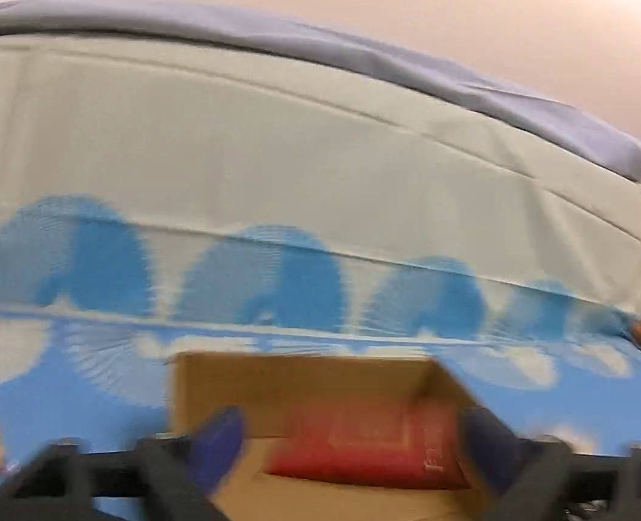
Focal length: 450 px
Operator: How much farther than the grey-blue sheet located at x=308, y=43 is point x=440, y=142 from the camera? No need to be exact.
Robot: The gap is 104 millimeters.
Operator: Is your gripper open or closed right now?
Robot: It's open.
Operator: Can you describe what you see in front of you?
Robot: An open cardboard box with a red packet inside sits between my two gripper fingers. Behind it is fabric in cream and blue with rounded, fan-like blue patterns, and a lavender-grey cloth edge runs along the top. A plain beige surface shows above that, and the lower part of the view is blurry.
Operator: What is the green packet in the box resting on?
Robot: The packet is red, not green; it's resting on the cardboard.
